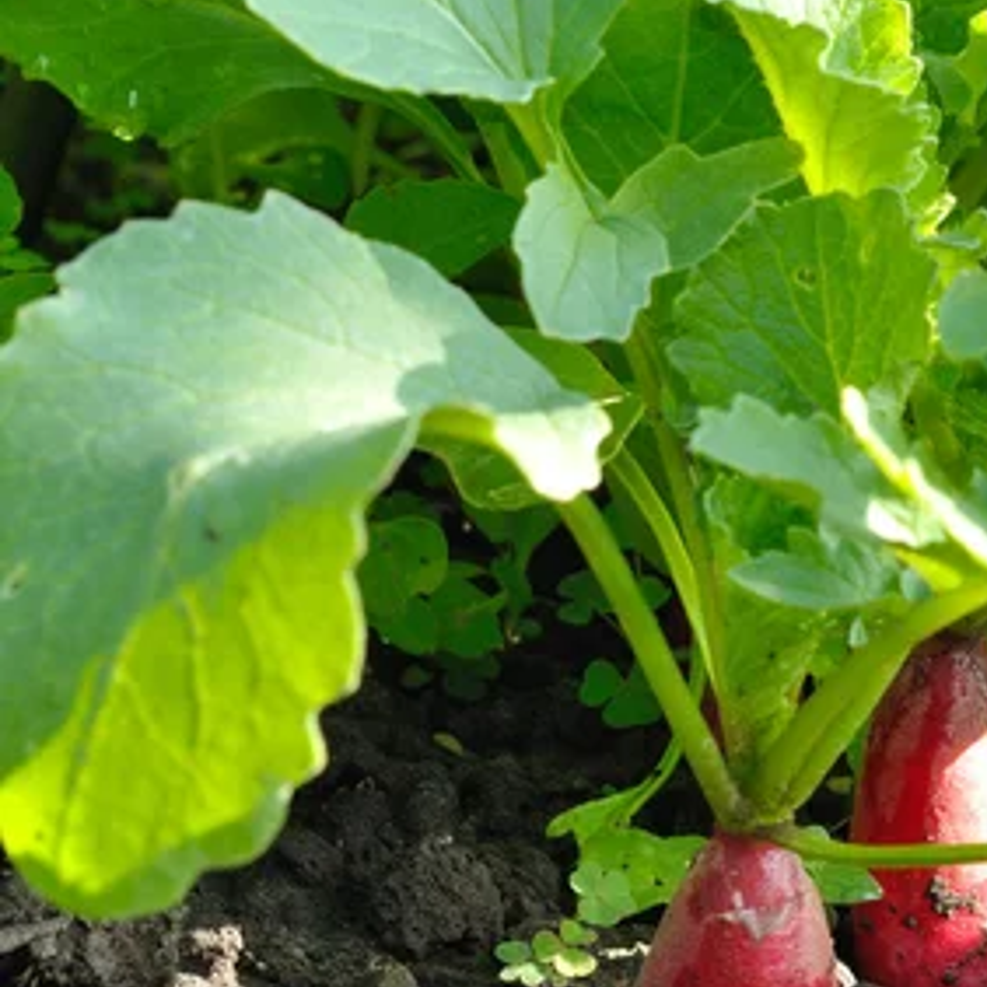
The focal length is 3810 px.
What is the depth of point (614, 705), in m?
0.56
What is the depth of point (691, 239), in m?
0.45
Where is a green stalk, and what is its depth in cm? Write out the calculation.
Position in the image: (687, 526)
Edge pixels: (638, 327), (729, 750)
Size in the image = sqrt((729 - 638)^2 + (750 - 327)^2) = 433 px
True size ≈ 5.4 cm
Depth = focal length * true size / size in the image = 3810 * 5.4 / 433 = 47.5 cm
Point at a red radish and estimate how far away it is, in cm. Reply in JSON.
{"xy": [939, 806], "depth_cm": 49.6}
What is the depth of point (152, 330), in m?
0.41
